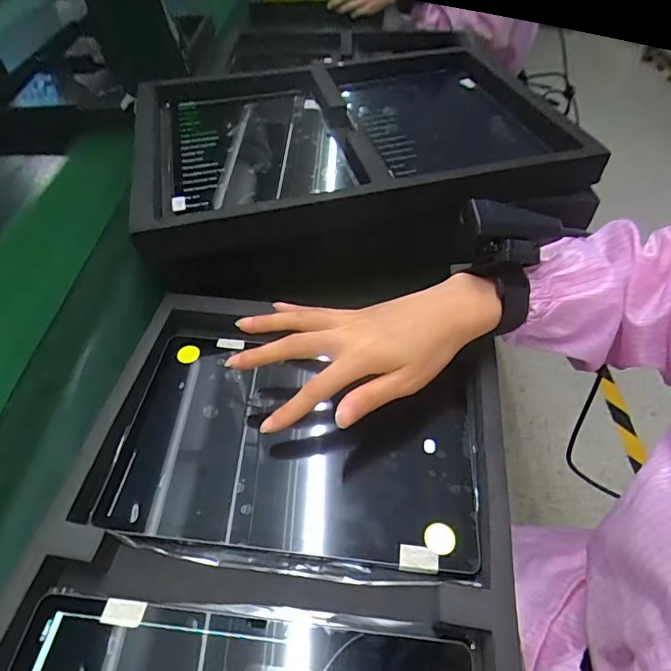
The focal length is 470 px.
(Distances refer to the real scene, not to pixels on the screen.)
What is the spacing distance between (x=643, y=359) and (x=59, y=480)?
457 millimetres

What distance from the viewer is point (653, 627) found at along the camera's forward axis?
0.787 feet

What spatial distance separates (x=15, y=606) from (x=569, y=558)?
45.2 cm

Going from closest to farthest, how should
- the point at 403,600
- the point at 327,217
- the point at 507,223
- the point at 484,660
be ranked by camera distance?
the point at 484,660
the point at 403,600
the point at 507,223
the point at 327,217

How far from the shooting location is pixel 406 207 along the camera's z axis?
0.411 metres

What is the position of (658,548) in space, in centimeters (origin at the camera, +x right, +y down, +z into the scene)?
(16.1, 10.7, 23.5)

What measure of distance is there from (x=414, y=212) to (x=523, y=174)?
0.347 ft

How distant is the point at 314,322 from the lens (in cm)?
34.5

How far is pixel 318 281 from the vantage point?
1.513ft

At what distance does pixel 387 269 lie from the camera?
45.3cm

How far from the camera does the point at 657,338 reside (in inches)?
13.97

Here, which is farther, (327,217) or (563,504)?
(563,504)

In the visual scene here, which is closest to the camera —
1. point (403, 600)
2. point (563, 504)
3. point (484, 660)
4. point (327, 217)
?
point (484, 660)

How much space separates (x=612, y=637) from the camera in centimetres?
27.4

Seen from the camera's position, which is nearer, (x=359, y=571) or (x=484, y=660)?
(x=484, y=660)

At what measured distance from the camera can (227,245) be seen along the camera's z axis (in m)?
0.407

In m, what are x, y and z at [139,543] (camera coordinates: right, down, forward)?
(-0.126, 0.134, 0.302)

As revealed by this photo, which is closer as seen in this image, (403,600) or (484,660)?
(484,660)

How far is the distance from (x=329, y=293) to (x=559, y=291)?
0.213m

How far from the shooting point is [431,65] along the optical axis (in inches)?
20.68

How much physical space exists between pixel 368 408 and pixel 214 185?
0.858ft

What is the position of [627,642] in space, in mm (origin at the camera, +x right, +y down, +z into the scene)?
(161, 170, 260)
